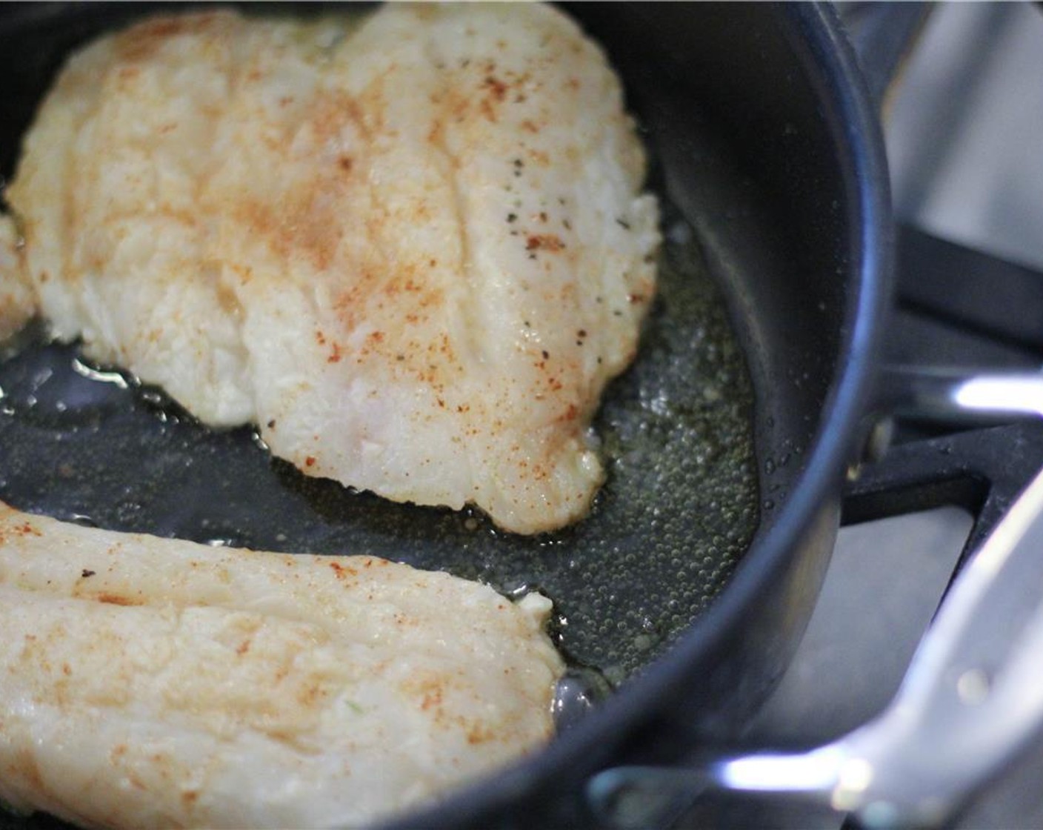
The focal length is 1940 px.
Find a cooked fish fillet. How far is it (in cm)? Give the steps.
Pixel: (358, 238)
Edge pixels: (24, 144), (639, 321)
Apparent span = sqrt((639 - 24)^2 + (321 - 144)^2) = 640 px
True span ≈ 12.5 cm
Distance from the camera = focal length * true span / apparent span = 1940 * 12.5 / 640 = 37.9 cm
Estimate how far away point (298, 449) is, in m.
0.37
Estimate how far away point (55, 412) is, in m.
0.38
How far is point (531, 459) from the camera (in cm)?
35.8
